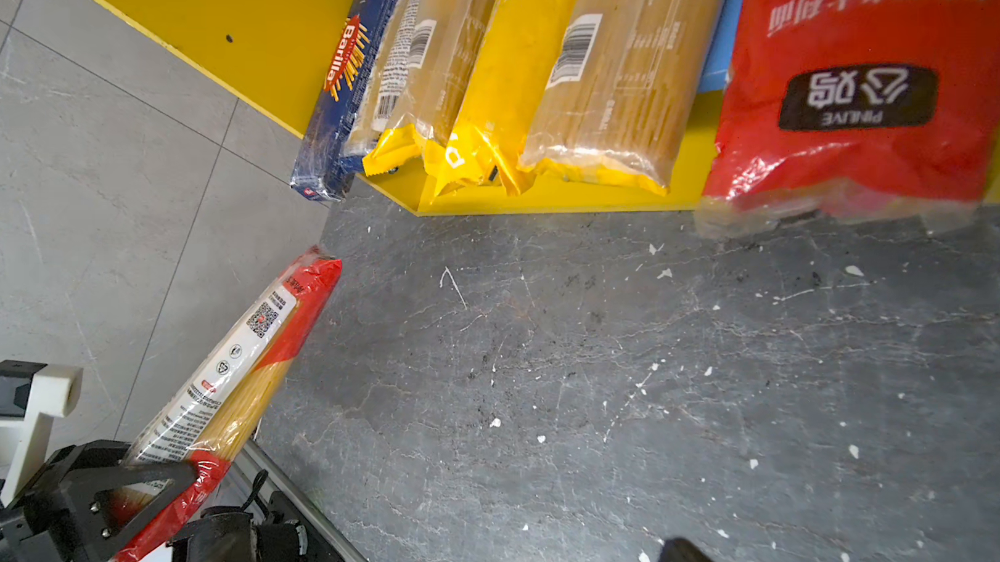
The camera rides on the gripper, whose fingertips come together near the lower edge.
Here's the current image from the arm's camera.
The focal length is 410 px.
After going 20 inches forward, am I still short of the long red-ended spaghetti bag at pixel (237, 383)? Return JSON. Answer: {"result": false}
